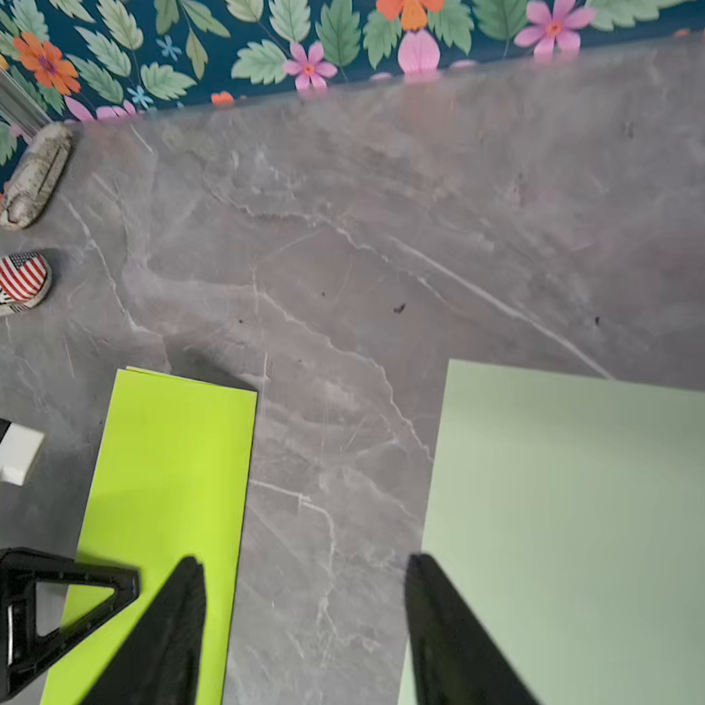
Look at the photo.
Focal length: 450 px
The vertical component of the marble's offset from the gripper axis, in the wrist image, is 0.009 meters up.
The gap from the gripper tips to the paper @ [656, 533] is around 0.255 meters.
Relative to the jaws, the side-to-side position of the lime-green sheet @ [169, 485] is 0.091 meters to the left.
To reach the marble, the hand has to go right.
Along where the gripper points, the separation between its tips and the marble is 0.259 meters.
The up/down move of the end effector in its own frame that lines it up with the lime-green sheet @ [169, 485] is 0.160 meters down.
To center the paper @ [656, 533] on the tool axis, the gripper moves 0.196 meters to the right and 0.118 meters down.
